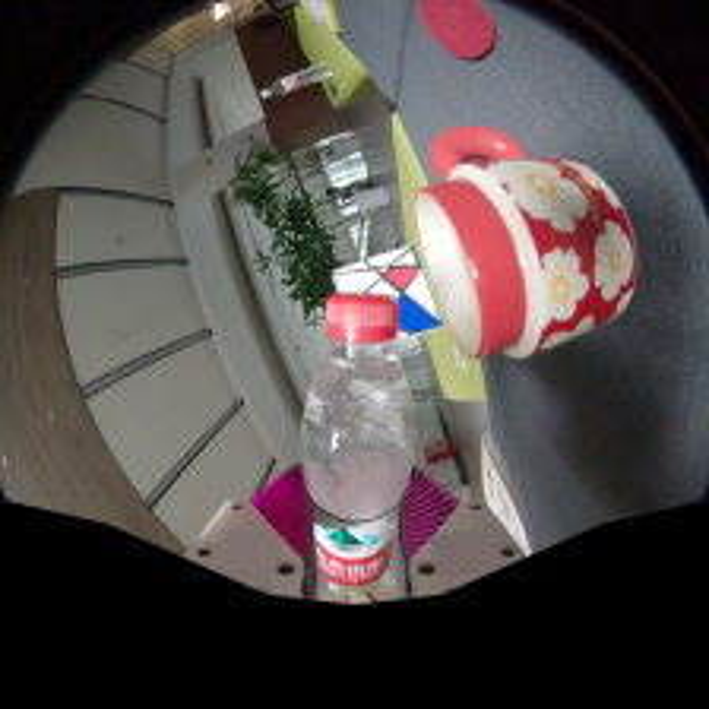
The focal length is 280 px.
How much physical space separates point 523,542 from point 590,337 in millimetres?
337

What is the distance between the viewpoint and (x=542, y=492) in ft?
0.766

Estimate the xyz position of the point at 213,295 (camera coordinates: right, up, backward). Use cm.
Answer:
(-232.3, 94.7, -406.3)

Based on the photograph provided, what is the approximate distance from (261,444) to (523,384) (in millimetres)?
4618

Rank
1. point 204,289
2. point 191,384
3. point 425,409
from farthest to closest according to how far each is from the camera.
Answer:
1. point 425,409
2. point 204,289
3. point 191,384

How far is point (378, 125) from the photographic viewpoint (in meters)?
1.793

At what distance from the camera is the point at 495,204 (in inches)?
3.33

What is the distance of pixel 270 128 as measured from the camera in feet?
9.675

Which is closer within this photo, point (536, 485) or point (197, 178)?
point (536, 485)

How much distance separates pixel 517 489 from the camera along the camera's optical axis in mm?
336

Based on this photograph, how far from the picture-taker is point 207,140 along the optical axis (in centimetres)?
435.5

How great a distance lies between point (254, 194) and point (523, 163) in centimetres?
403.6

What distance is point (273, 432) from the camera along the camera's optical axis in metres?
4.694

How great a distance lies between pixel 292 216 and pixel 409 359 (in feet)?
13.769

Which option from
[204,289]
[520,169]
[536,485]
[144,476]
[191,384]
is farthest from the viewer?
[204,289]

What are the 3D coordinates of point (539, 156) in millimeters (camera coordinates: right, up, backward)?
(108, 115, -99)

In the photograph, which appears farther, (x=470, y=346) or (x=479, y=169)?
(x=470, y=346)

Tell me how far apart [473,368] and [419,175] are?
1.160ft

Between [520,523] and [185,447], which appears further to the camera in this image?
[185,447]

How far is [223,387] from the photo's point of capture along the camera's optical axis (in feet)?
12.456

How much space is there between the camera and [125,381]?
204.7 cm

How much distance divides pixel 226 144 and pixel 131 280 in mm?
2621

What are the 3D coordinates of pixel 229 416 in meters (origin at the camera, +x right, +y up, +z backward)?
(-1.842, -0.918, -3.699)
